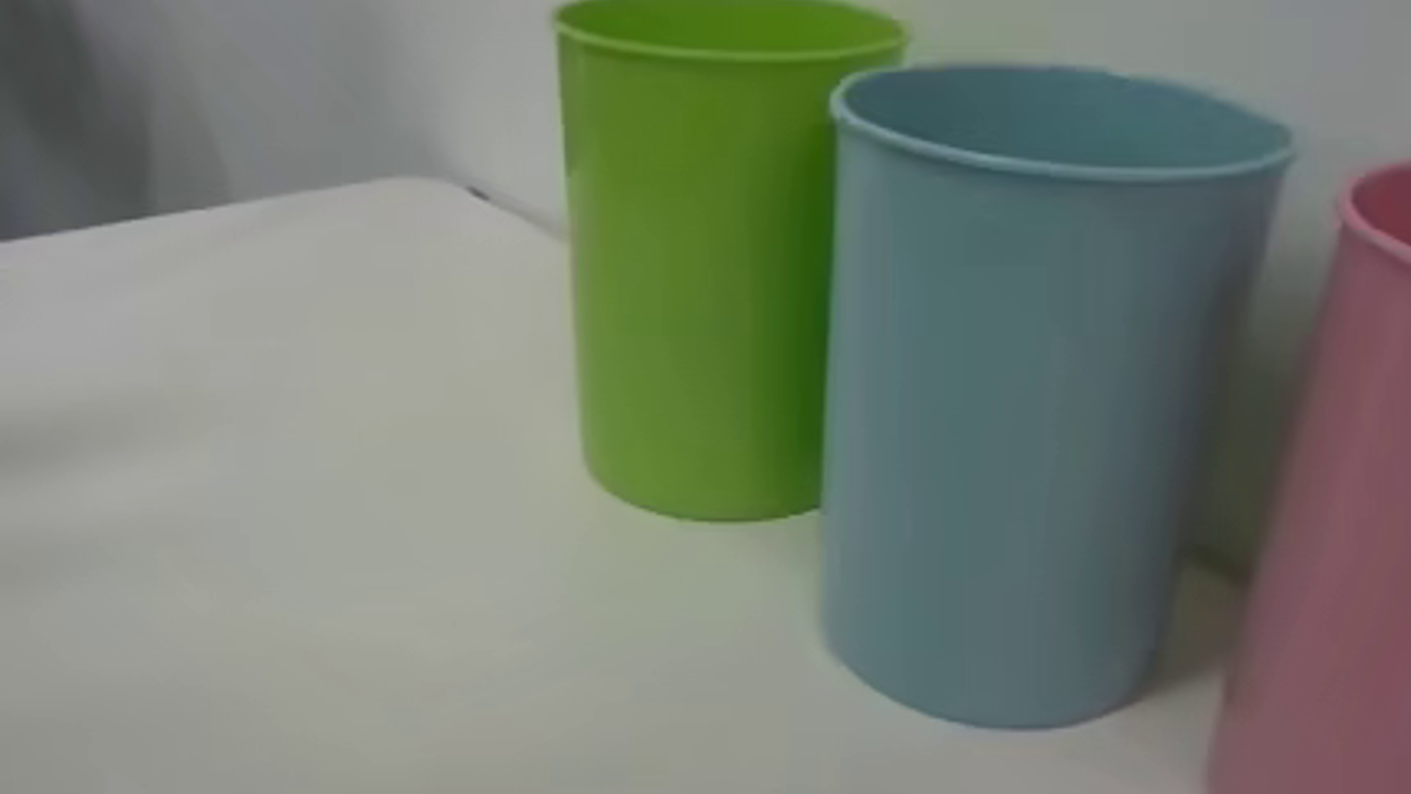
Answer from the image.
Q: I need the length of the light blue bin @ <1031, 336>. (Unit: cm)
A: approx. 26.4 centimetres
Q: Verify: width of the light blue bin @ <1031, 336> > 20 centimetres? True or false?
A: false
